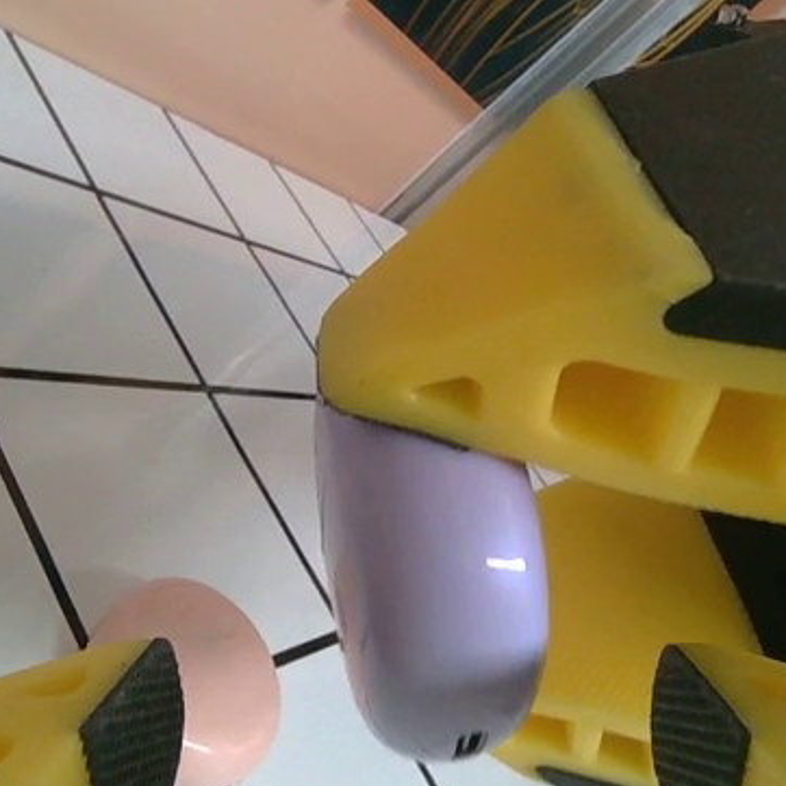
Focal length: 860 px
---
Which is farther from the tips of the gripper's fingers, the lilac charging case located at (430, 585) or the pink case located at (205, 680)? The pink case
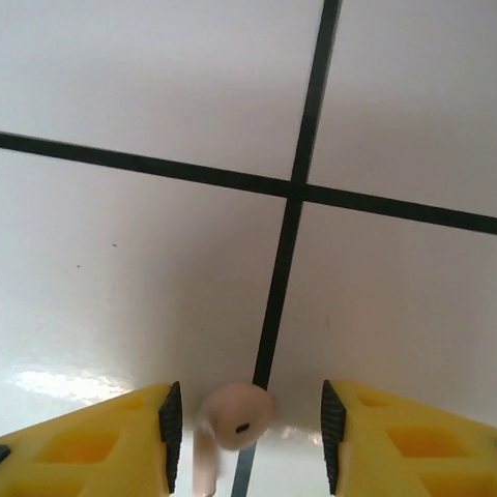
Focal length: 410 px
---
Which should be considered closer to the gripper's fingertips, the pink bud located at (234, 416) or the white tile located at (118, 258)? The pink bud
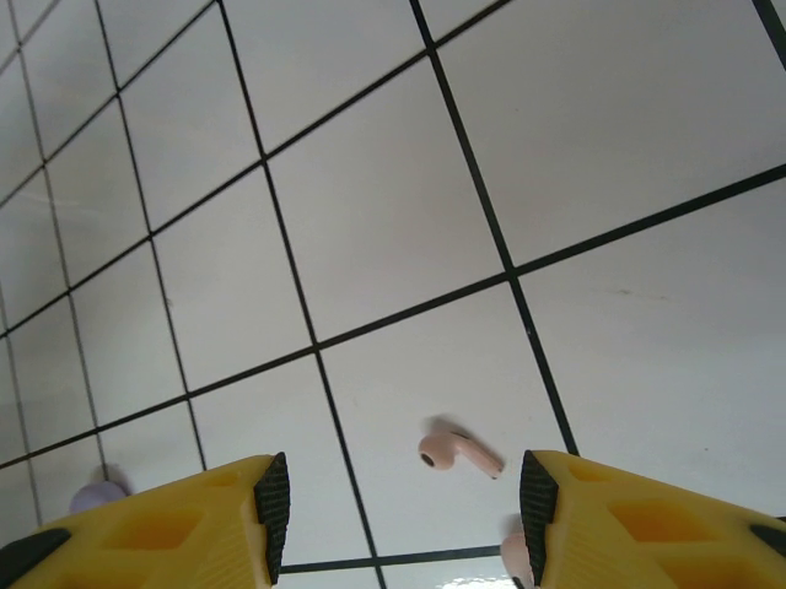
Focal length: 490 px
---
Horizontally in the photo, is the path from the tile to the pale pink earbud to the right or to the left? Left
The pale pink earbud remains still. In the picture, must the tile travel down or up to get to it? Down
